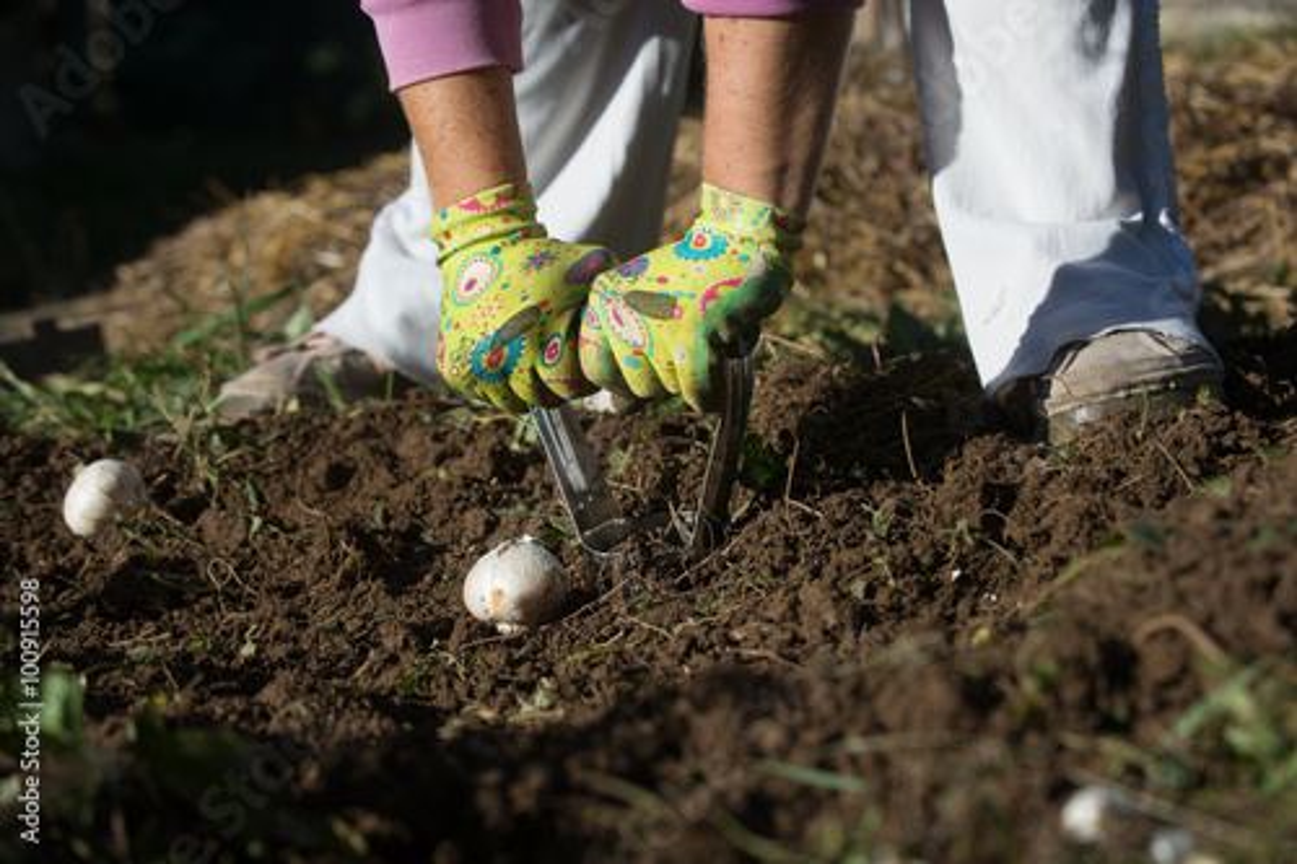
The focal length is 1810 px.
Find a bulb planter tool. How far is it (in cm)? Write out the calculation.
Location: (603, 502)
Opposite edges: (564, 504), (743, 439)
Span in the image = sqrt((743 - 564)^2 + (504 - 439)^2) = 190 px
Actual span ≈ 11.7 cm
Distance = focal length * actual span / span in the image = 1810 * 11.7 / 190 = 111.5 cm
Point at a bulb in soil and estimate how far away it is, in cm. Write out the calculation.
Location: (514, 585)
Opposite edges: (465, 603), (561, 569)
Span in the image = sqrt((561 - 465)^2 + (603 - 569)^2) = 102 px
Actual span ≈ 6.1 cm
Distance = focal length * actual span / span in the image = 1810 * 6.1 / 102 = 108.2 cm
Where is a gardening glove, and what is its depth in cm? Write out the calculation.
Location: (512, 302)
Opposite edges: (494, 190), (525, 408)
Span in the image = sqrt((525 - 494)^2 + (408 - 190)^2) = 220 px
Actual span ≈ 13.0 cm
Distance = focal length * actual span / span in the image = 1810 * 13.0 / 220 = 107.0 cm
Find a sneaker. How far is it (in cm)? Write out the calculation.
Location: (1111, 382)
Opposite edges: (1002, 406), (1217, 361)
Span in the image = sqrt((1217 - 1002)^2 + (406 - 361)^2) = 220 px
Actual span ≈ 13.9 cm
Distance = focal length * actual span / span in the image = 1810 * 13.9 / 220 = 114.4 cm
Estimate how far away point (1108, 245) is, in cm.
121.8
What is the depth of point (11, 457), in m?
1.386
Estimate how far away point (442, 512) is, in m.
1.244
